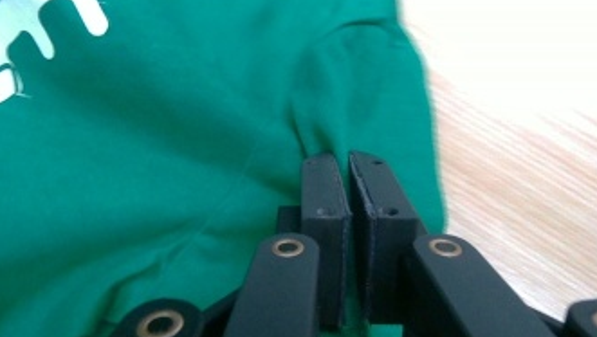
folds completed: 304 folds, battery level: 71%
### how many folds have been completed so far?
304 folds have been completed.

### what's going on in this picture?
a black gripper is closing on a piece of green fabric with a white print, lying on a light wood surface.

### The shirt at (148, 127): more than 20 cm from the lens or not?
no

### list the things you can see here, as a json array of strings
["green cloth with a white print", "light wood surface", "black gripper"]

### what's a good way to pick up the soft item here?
pinch a fold and lift gently

